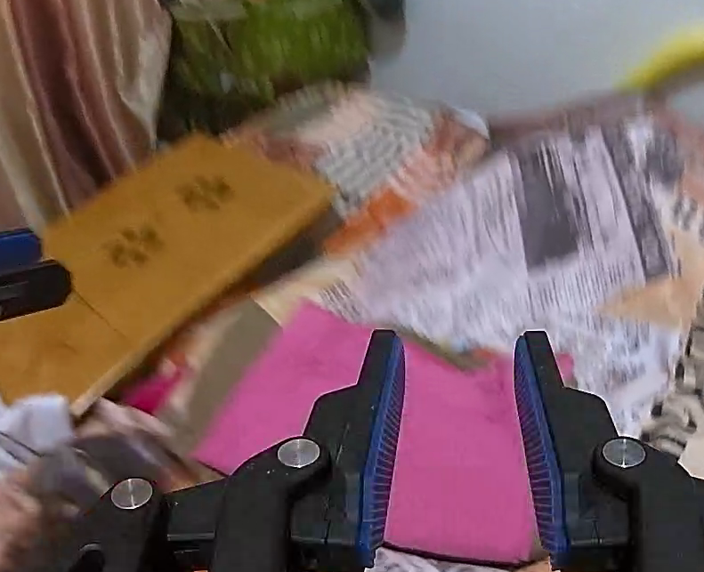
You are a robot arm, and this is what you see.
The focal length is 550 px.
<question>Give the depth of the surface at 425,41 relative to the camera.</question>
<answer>roughly 59.7 in</answer>
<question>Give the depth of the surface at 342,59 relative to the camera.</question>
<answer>roughly 61.0 in</answer>
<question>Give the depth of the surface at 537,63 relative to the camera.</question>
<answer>roughly 52.4 in</answer>
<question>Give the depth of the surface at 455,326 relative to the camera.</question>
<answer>roughly 19.5 in</answer>
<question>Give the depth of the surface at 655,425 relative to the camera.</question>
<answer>roughly 12.9 in</answer>
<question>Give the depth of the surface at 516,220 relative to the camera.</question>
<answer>roughly 21.6 in</answer>
